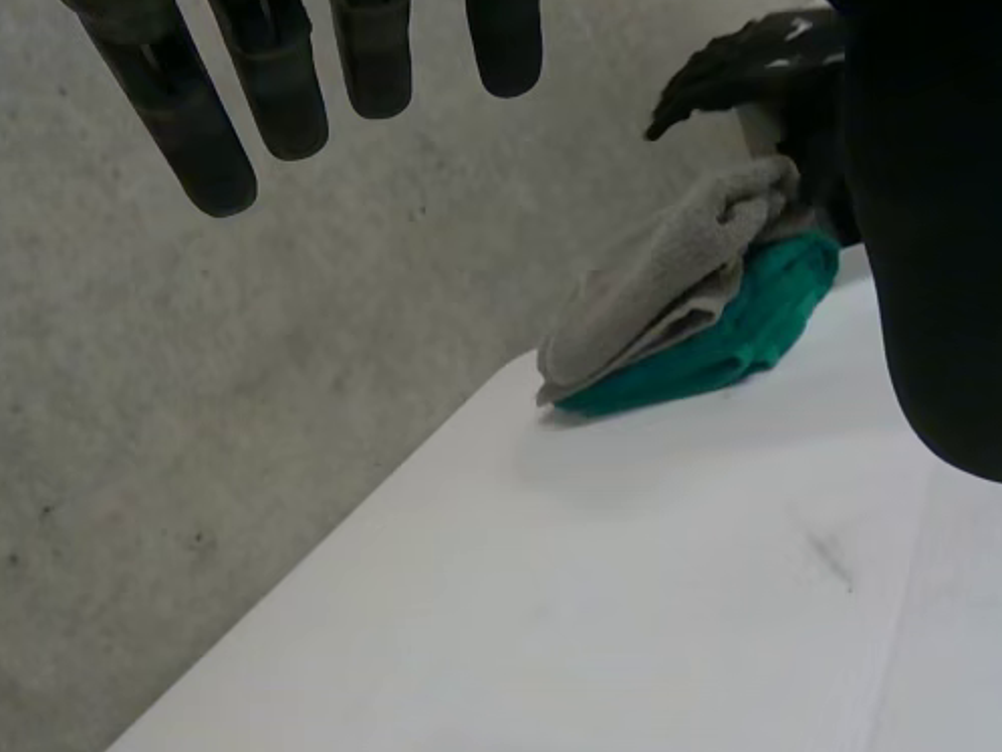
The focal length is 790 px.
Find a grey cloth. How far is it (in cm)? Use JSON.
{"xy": [668, 281], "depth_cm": 53.1}
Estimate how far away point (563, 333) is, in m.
0.61
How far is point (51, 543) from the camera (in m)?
0.58
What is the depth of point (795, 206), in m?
0.58
